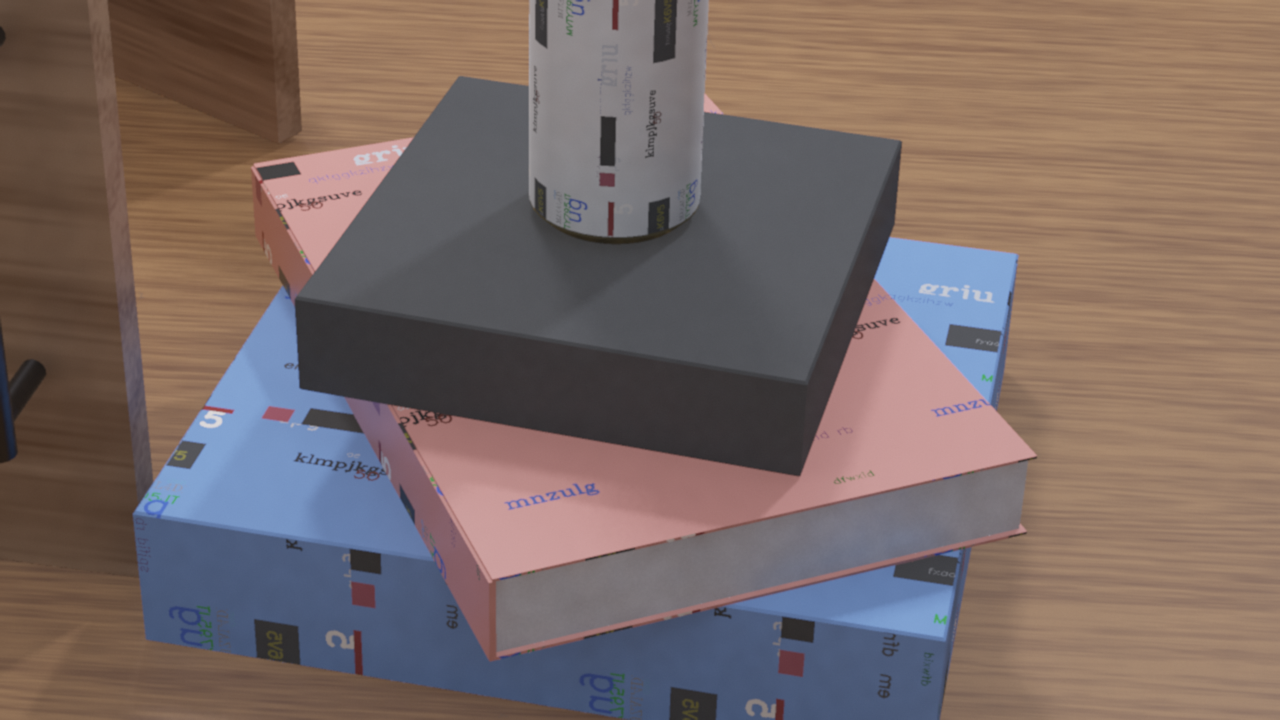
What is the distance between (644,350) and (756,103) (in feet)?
1.280

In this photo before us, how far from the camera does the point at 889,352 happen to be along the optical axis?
2.602 feet

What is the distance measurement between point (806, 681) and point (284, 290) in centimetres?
24.2

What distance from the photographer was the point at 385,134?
1069mm

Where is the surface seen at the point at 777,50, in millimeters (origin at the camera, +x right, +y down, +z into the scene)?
(61, -138, 1145)

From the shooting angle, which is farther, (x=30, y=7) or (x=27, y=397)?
(x=27, y=397)

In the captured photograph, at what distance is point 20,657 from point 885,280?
31.6cm

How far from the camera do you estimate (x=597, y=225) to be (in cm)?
77.1

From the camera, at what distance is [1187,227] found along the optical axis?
3.349ft

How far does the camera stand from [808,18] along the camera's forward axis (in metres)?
1.174

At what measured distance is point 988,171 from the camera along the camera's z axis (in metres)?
1.055

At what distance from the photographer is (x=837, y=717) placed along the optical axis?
74.5 cm

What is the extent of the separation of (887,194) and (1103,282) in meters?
0.187

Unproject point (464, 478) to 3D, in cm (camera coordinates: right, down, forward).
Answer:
(-5.0, 3.4, 73.2)

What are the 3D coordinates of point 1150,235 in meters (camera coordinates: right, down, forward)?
(0.202, -0.049, 1.015)

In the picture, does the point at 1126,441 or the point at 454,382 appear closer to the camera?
the point at 454,382

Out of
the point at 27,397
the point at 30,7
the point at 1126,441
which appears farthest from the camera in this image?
the point at 1126,441

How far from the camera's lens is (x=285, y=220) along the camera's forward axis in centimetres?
85.3

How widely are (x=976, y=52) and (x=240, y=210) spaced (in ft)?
1.137

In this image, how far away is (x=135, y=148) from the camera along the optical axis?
1.053m

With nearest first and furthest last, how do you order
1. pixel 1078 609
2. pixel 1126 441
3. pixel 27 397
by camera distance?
pixel 27 397
pixel 1078 609
pixel 1126 441

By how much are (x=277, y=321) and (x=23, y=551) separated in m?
0.112

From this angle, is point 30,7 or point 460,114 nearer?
point 30,7
